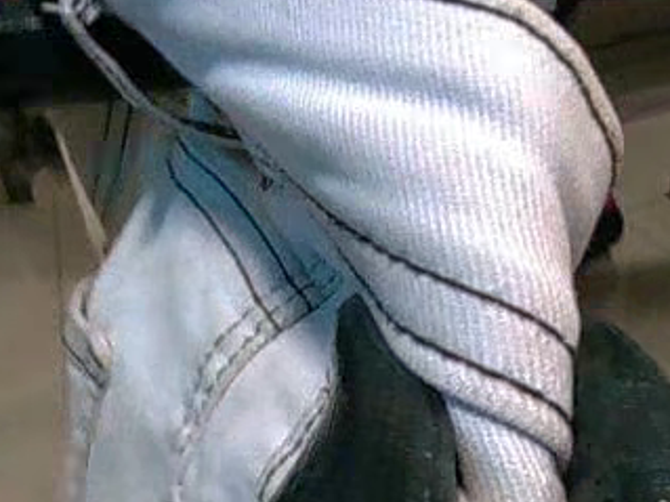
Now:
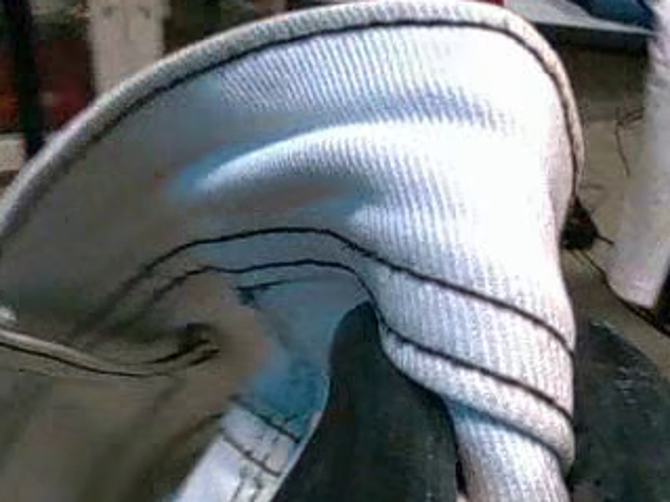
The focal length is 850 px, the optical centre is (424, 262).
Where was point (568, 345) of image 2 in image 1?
on the gripper
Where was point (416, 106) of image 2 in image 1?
moved
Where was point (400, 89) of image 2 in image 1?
moved
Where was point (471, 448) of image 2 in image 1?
moved
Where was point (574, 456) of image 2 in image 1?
on the gripper
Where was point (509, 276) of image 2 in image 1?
moved
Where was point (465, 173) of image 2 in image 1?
moved
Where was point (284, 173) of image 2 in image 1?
moved
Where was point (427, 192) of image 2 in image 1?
moved
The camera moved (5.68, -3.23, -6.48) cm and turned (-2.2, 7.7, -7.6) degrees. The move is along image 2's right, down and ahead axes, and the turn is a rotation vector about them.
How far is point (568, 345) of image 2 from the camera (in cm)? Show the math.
In image 1: it moves with the camera, so can't triangulate
Depth ≈ 7.1 cm
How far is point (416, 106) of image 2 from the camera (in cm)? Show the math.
In image 1: it moved, so can't triangulate
Depth ≈ 7.7 cm
